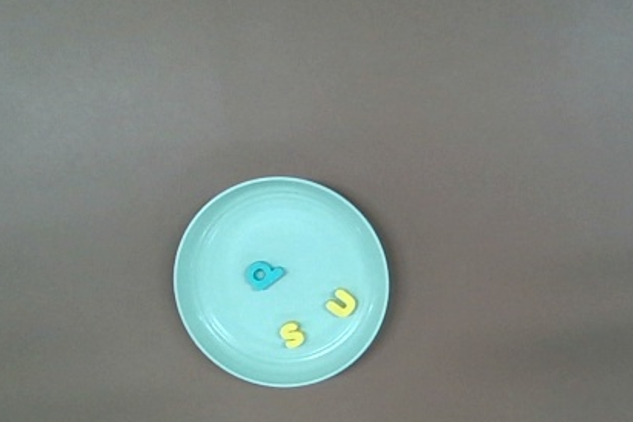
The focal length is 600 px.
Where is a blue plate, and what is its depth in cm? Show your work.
Pixel: (280, 269)
Edge pixels: (174, 281), (387, 281)
Span in pixels = 387 − 174 = 213 px
True span ≈ 19.8 cm
Depth = focal length × true span ÷ span in pixels = 600 × 19.8 ÷ 213 = 55.8 cm
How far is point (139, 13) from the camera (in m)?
0.530
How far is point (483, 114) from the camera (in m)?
0.543
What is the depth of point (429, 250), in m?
0.567
